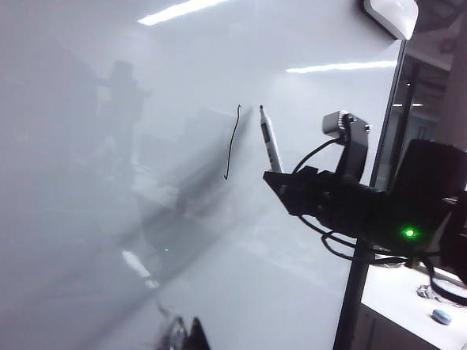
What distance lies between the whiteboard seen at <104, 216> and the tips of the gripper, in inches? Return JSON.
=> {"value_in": 13.1}
